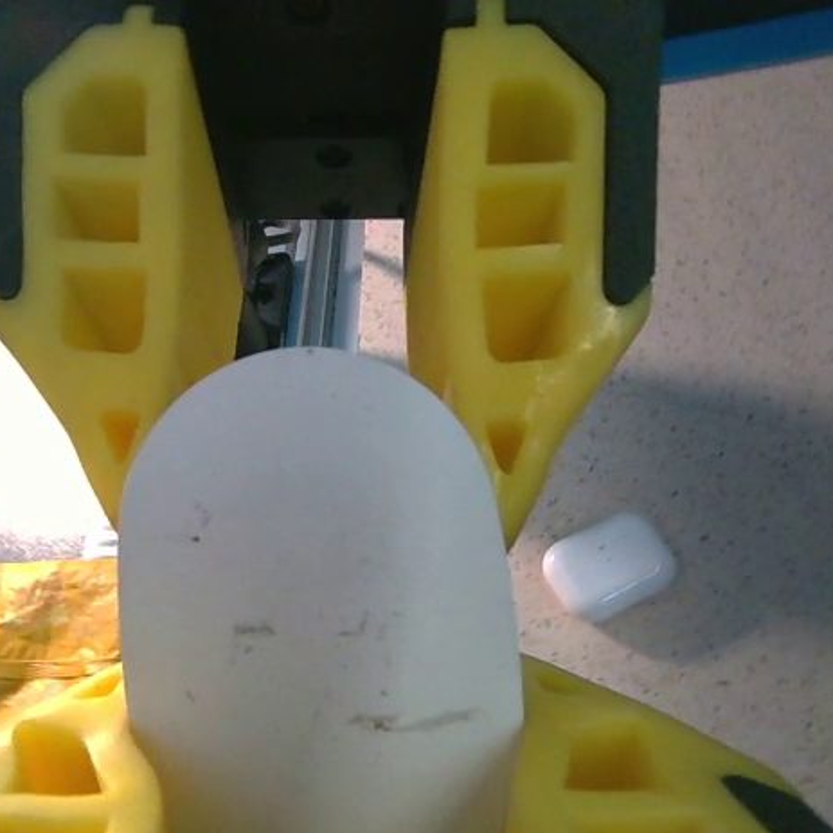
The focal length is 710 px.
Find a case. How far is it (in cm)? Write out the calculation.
Location: (315, 576)
Edge pixels: (121, 605), (513, 605)
Span in pixels = 513 - 121 = 392 px
Real span ~ 3.9 cm
Distance from the camera = focal length * real span / span in pixels = 710 * 3.9 / 392 = 7.1 cm
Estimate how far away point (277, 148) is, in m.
0.127
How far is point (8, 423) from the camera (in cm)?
53.8
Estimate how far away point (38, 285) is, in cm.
8.4
